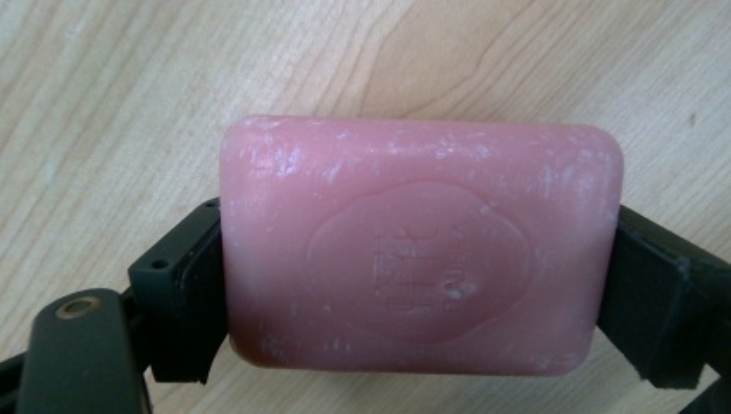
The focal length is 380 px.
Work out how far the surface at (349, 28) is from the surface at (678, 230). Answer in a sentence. The distance from the surface at (349, 28) to the surface at (678, 230) is 10.3 cm.
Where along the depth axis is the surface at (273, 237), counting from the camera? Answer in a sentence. The range from the camera to the surface at (273, 237) is 7.0 cm.
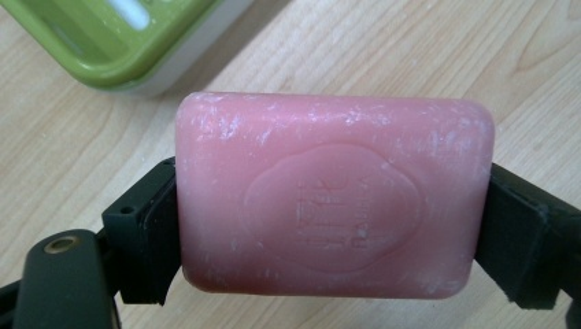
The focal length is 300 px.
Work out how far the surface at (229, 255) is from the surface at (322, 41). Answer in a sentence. The distance from the surface at (229, 255) to the surface at (322, 41) is 10.4 cm.
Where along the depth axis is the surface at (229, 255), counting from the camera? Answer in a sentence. The range from the camera to the surface at (229, 255) is 7.4 cm.
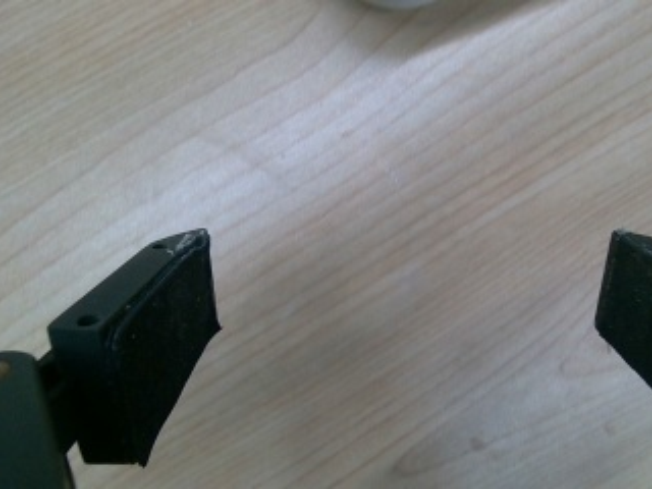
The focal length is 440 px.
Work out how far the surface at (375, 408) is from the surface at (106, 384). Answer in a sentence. The distance from the surface at (375, 408) to the surface at (106, 384) is 8.7 cm.
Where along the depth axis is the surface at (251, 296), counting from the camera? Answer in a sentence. The range from the camera to the surface at (251, 296) is 13.4 cm.
